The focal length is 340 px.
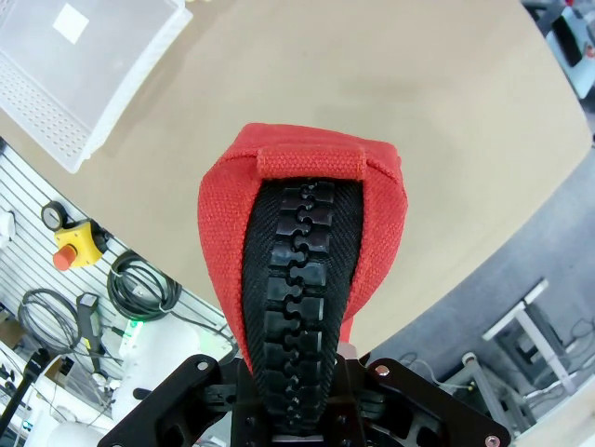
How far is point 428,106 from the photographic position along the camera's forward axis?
352 millimetres

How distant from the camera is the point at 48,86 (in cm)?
32.1

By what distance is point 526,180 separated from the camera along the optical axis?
15.43 inches

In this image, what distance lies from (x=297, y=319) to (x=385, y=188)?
4.3cm

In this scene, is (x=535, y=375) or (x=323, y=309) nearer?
(x=323, y=309)

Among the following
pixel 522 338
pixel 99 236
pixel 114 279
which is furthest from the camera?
pixel 522 338

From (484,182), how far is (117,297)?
0.668m

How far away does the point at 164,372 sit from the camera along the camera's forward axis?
21.38 inches

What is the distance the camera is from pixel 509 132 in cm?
36.3

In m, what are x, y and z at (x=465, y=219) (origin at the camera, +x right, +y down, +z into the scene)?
(0.227, -0.014, 0.420)

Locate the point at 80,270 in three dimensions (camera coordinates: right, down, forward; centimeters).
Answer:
(-46.2, 8.6, 61.3)

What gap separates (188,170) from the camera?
38.5 cm

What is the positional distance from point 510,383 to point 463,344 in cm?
82.4

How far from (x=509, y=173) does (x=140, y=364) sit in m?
0.672

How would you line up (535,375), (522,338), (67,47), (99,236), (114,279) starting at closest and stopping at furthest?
(67,47)
(99,236)
(114,279)
(535,375)
(522,338)

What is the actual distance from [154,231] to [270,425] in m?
0.391

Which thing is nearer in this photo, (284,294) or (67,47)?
(284,294)

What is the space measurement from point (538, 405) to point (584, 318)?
1.198m

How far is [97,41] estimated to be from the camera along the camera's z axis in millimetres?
303

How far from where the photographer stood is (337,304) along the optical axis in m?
0.073

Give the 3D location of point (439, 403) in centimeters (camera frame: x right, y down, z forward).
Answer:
(4.1, 5.0, 8.2)

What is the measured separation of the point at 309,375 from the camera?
0.073m

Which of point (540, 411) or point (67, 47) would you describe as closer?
point (67, 47)
